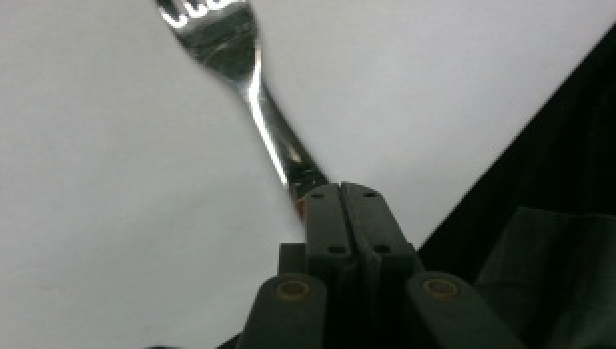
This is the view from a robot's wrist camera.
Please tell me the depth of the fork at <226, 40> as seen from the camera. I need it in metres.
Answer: 0.133
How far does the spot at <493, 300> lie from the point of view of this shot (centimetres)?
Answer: 19.8
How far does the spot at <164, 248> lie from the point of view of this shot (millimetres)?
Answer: 129
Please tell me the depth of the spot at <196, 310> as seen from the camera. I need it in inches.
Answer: 5.1
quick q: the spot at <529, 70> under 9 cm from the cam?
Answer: No.
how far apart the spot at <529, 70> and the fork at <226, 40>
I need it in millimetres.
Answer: 98
